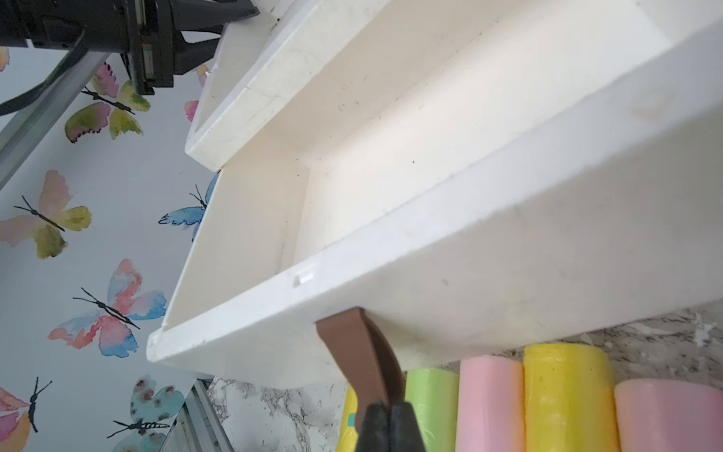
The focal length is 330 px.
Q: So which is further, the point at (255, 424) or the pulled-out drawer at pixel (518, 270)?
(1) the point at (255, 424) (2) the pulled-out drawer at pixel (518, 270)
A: (1) the point at (255, 424)
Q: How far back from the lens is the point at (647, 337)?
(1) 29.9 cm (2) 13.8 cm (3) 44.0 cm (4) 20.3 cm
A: (4) 20.3 cm
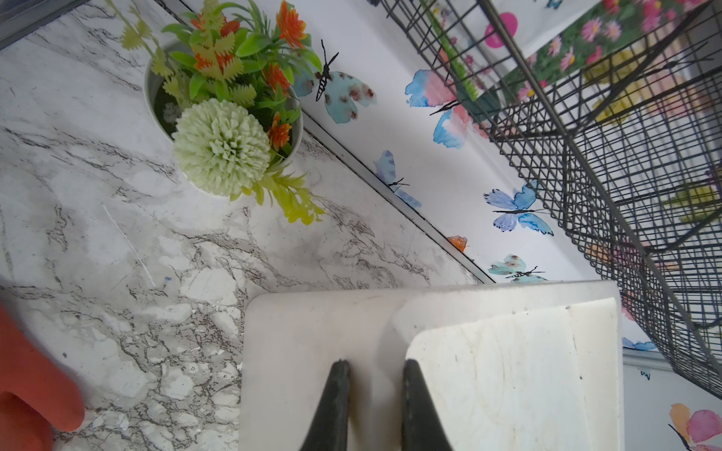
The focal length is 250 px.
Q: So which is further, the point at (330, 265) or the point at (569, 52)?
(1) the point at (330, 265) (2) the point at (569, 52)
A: (1) the point at (330, 265)
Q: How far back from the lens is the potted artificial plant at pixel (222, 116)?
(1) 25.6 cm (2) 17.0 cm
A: (2) 17.0 cm
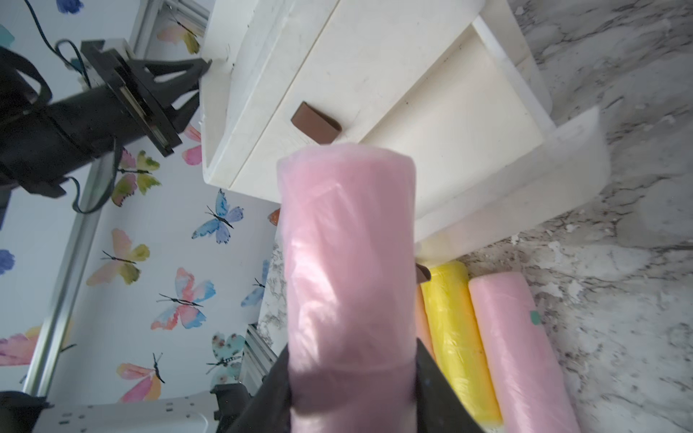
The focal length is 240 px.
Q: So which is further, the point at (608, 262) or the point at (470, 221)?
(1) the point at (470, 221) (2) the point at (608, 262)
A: (2) the point at (608, 262)
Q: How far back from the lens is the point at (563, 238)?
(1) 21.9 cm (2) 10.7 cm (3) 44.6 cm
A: (1) 21.9 cm
